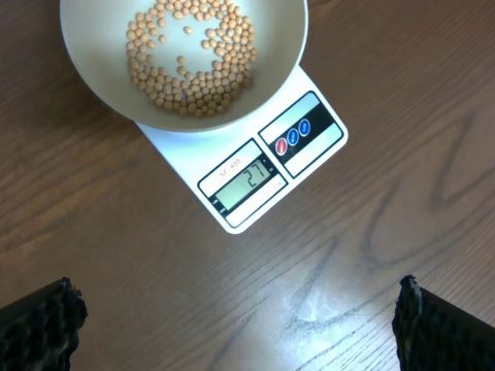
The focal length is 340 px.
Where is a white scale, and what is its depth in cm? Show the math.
Pixel: (242, 163)
Endpoints: (186, 182), (310, 79)
Apparent size = sqrt((310 - 186)^2 + (182 - 79)^2) = 161 px
Real size: about 15.1 cm
Depth = focal length * real size / apparent size = 340 * 15.1 / 161 = 31.9 cm
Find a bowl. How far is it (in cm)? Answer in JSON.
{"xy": [96, 20], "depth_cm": 24.8}
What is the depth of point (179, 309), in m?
0.32
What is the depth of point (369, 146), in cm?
34.1
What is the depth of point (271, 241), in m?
0.33
